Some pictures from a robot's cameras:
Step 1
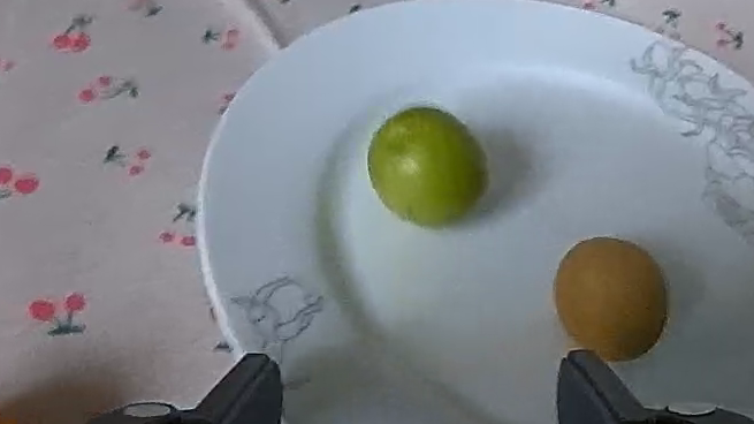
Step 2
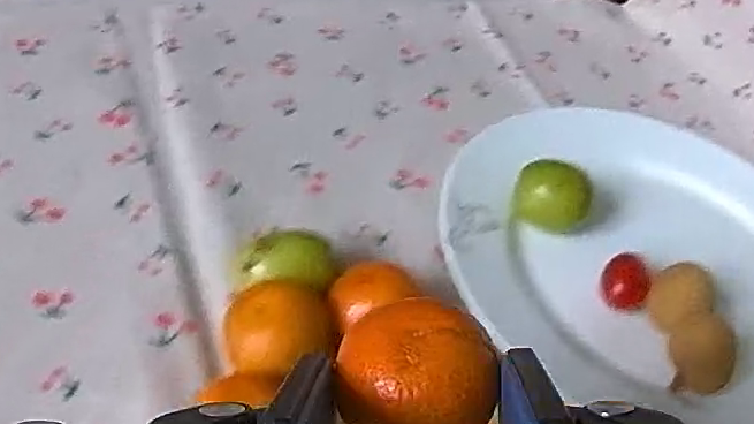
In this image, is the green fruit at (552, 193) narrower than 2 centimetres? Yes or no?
No.
